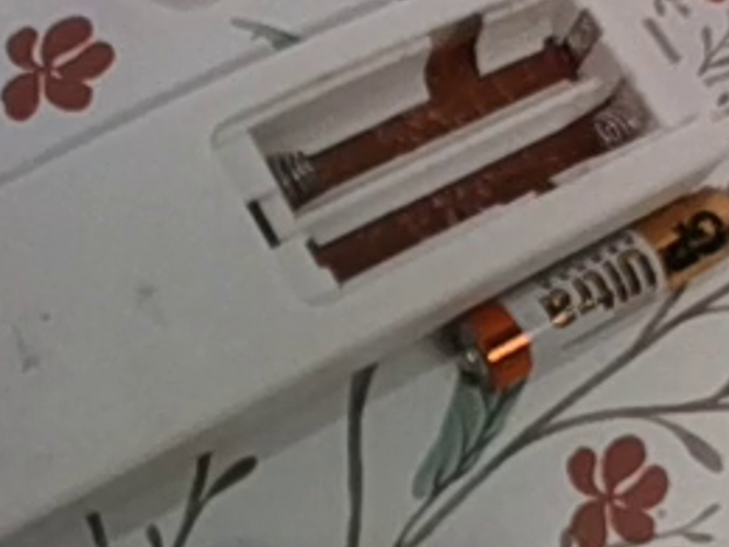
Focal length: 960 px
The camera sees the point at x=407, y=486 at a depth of 116 millimeters.
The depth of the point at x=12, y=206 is 99 millimeters.
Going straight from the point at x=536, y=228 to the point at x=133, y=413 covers 48 millimeters.
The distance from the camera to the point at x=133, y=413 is 94 millimeters.
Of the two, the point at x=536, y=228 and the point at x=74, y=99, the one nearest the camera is the point at x=536, y=228.
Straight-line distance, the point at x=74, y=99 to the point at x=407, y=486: 69 millimeters.
